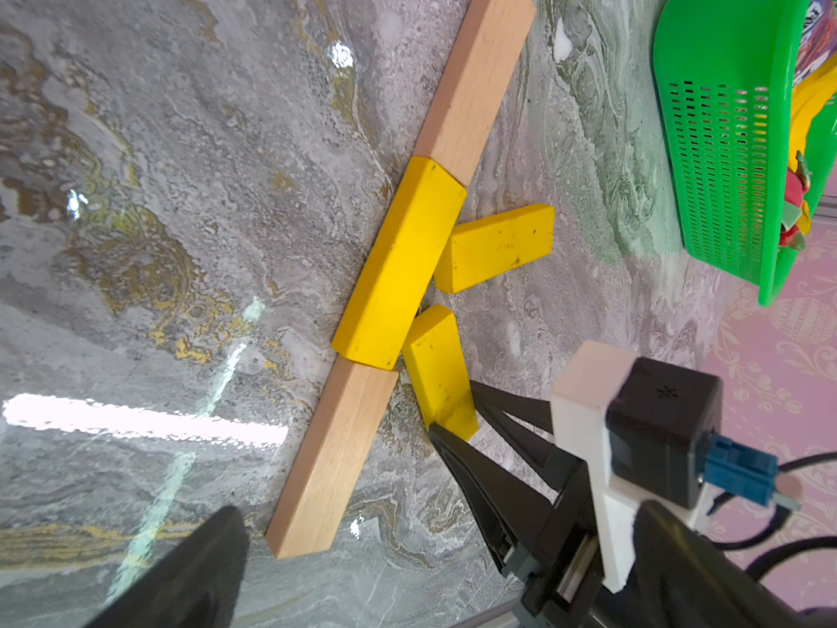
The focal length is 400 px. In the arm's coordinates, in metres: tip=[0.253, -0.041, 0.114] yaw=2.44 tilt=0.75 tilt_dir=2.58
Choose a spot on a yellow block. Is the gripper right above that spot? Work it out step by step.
Yellow block: pixel (423, 212)
Where the gripper would land: (271, 353)
Error right in the picture ~ 0.070 m
Error up in the picture ~ 0.049 m
Picture right, in the arm's axes = (cos(yaw), sin(yaw)) = (cos(2.44), sin(2.44)) = (-0.764, 0.645)
Picture up, in the arm's axes = (-sin(yaw), cos(yaw)) = (-0.645, -0.764)
Move = error right * picture right + error up * picture up = 0.070 * (-0.764, 0.645) + 0.049 * (-0.645, -0.764) = (-0.085, 0.008) m
Target = tip + move = (0.253, -0.041) + (-0.085, 0.008) = (0.168, -0.033) m
Distance to move = sqrt((-0.085)**2 + 0.008**2) = 0.085 m
Lined up (within 0.02 m)? 0.085 >= 0.02, so no
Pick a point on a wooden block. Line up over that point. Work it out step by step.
Wooden block: pixel (359, 386)
Where the gripper would land: (271, 353)
Error right in the picture ~ 0.032 m
Error up in the picture ~ -0.022 m
Picture right, in the arm's axes = (cos(yaw), sin(yaw)) = (cos(2.44), sin(2.44)) = (-0.764, 0.645)
Picture up, in the arm's axes = (-sin(yaw), cos(yaw)) = (-0.645, -0.764)
Move = error right * picture right + error up * picture up = 0.032 * (-0.764, 0.645) + (-0.022) * (-0.645, -0.764) = (-0.010, 0.037) m
Target = tip + move = (0.253, -0.041) + (-0.010, 0.037) = (0.243, -0.004) m
Distance to move = sqrt((-0.010)**2 + 0.037**2) = 0.038 m
Lined up already (within 0.02 m)? 0.038 >= 0.02, so no
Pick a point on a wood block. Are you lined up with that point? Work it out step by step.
Wood block: pixel (431, 351)
Where the gripper would land: (271, 353)
Error right in the picture ~ 0.075 m
Error up in the picture ~ -0.020 m
Picture right, in the arm's axes = (cos(yaw), sin(yaw)) = (cos(2.44), sin(2.44)) = (-0.764, 0.645)
Picture up, in the arm's axes = (-sin(yaw), cos(yaw)) = (-0.645, -0.764)
Move = error right * picture right + error up * picture up = 0.075 * (-0.764, 0.645) + (-0.020) * (-0.645, -0.764) = (-0.044, 0.064) m
Target = tip + move = (0.253, -0.041) + (-0.044, 0.064) = (0.209, 0.023) m
Distance to move = sqrt((-0.044)**2 + 0.064**2) = 0.078 m
Lined up (within 0.02 m)? 0.078 >= 0.02, so no
